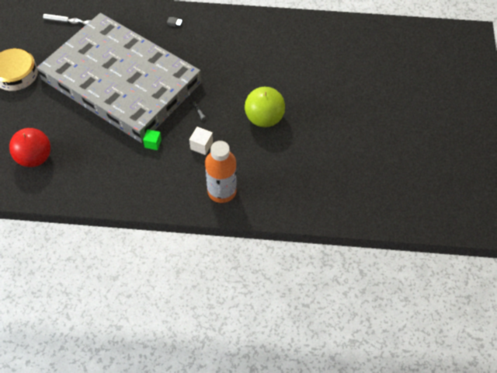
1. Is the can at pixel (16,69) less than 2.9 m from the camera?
yes
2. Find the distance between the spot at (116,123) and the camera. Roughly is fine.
1.3 m
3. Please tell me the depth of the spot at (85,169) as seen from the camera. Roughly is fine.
1.2 m
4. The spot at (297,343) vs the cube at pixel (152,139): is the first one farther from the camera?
yes
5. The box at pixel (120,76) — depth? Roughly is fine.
1.3 m
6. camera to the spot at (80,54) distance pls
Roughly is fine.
1.3 m
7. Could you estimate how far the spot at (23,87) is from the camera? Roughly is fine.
1.3 m
